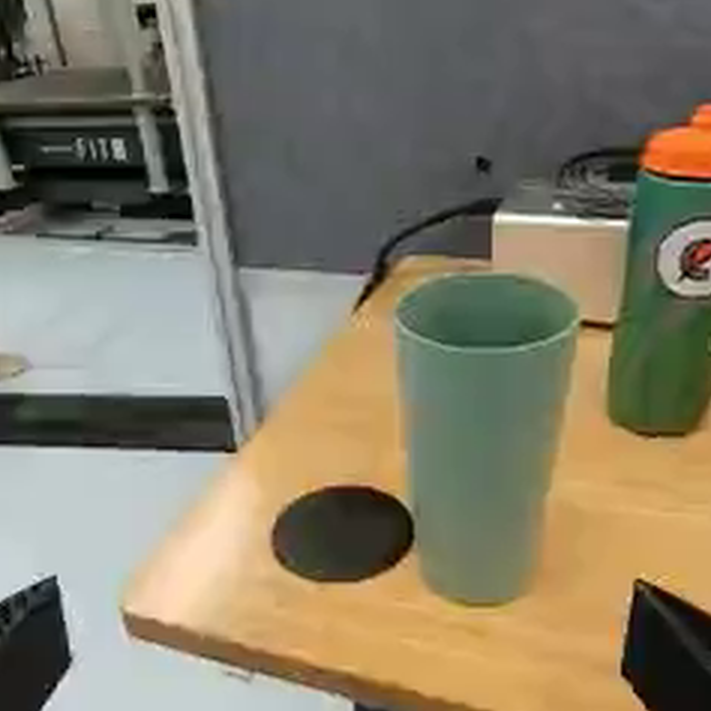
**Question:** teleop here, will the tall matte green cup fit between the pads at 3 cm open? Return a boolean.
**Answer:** false

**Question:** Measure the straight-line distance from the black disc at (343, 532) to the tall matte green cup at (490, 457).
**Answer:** Just about 14.9 cm.

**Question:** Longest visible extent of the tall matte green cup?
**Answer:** It's about 17.5 cm long.

